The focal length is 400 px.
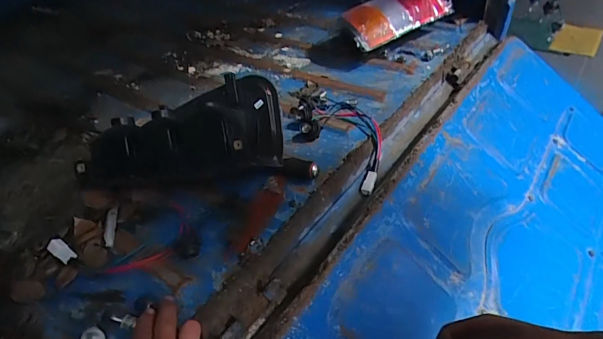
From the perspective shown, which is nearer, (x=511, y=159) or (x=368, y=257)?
(x=368, y=257)

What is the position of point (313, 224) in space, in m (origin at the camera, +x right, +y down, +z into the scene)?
(0.017, 0.080, 0.579)

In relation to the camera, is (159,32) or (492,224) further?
(159,32)

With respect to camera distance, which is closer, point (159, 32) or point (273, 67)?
point (273, 67)

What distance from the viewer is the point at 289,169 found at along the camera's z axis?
606mm

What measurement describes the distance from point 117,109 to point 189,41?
37.5 cm

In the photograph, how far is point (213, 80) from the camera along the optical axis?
0.934 m

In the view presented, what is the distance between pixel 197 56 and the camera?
1.045 meters

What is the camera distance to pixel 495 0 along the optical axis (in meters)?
0.920

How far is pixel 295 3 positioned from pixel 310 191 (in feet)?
2.573

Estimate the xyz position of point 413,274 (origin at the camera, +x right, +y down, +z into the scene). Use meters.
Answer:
(0.155, 0.146, 0.552)

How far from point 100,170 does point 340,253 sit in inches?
14.83

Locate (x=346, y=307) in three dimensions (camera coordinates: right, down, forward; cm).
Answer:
(5.5, 16.9, 49.1)

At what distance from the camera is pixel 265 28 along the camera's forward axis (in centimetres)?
118.3

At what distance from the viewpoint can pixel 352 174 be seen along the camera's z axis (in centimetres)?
64.7

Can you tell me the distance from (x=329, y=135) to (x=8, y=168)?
58.6 centimetres

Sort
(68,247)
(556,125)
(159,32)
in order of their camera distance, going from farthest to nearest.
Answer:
(159,32)
(556,125)
(68,247)

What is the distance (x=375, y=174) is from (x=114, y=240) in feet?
1.311

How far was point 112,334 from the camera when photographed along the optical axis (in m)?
0.447

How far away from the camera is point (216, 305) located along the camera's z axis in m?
0.472

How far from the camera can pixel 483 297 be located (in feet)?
1.895

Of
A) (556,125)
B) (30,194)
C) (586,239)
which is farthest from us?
(556,125)

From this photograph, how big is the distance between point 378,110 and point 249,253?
1.253 ft
